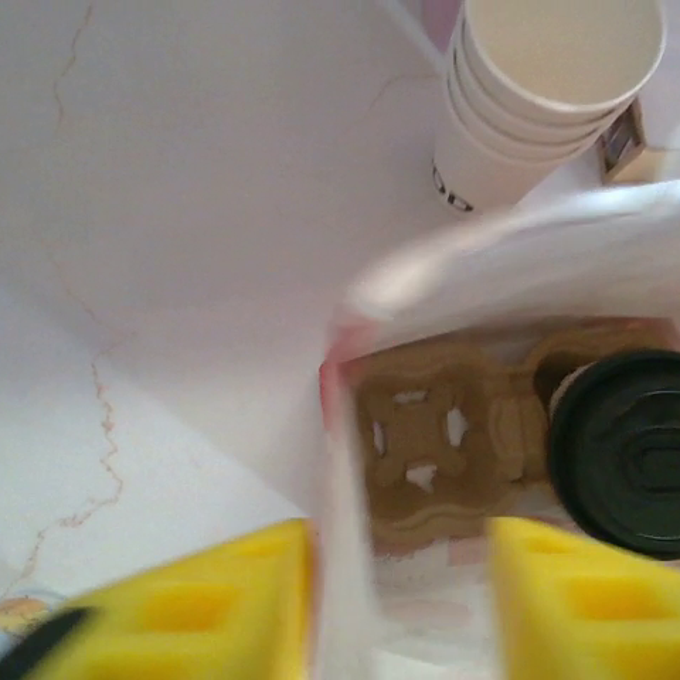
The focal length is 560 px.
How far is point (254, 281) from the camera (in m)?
0.358
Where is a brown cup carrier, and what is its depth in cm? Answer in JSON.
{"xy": [438, 475], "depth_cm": 33.8}
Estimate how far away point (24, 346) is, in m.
0.336
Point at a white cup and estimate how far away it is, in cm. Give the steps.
Location: (557, 60)
Endpoints: (468, 61), (658, 61)
Apparent size = 658 - 468 = 190 px
True size ≈ 8.0 cm
Distance from the camera = focal length × true size / apparent size = 560 × 8.0 / 190 = 23.6 cm
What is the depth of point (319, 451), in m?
0.345
